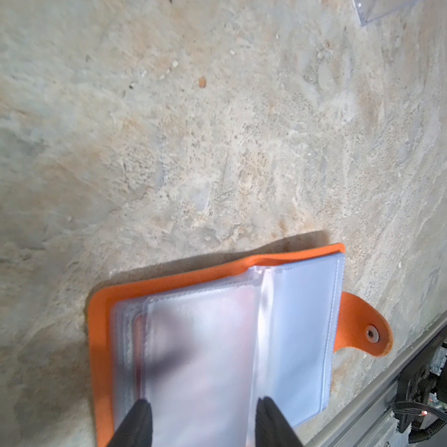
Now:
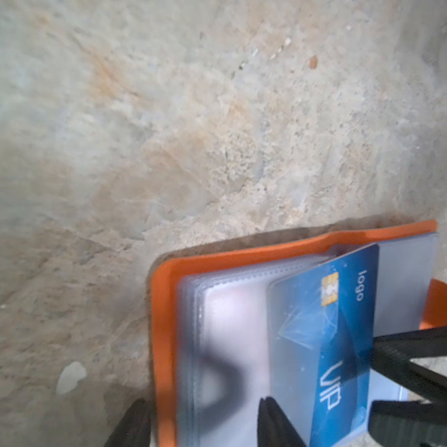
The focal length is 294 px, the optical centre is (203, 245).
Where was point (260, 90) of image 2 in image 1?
[153, 106]
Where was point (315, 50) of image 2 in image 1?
[202, 71]
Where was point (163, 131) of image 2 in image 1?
[56, 146]
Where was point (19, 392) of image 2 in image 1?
out of view
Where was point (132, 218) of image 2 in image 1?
[29, 230]
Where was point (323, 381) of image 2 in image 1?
moved
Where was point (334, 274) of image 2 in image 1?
moved
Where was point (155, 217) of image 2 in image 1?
[55, 227]
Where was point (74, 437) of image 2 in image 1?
out of view
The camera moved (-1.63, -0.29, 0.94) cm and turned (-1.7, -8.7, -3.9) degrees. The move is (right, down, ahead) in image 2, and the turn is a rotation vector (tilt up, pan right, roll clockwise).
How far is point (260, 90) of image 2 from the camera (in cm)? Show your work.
Match in image 1: (153, 106)
Lens distortion: small, but non-square pixels can throw off triangulation
Depth ~ 9.0 cm
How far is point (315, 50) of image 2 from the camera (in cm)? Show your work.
Match in image 1: (202, 71)
Lens distortion: small, but non-square pixels can throw off triangulation
Depth ~ 9.7 cm
